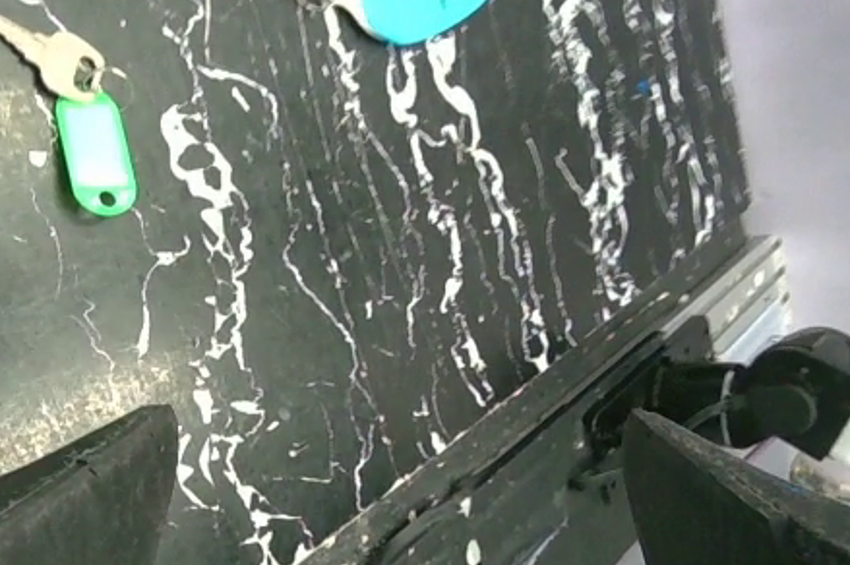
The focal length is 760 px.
From the camera's view, which way would the green tag at column 101, row 182 have to be slid to move it toward the gripper, left or right? Answer in JSON. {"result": "right"}
Which half of the photo could you skip when looking for the green tag at column 101, row 182, right or left? Answer in JSON. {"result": "right"}
Turn this photo upside down. Is the gripper then to the left or right of the key at column 66, row 62? Answer in JSON. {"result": "left"}
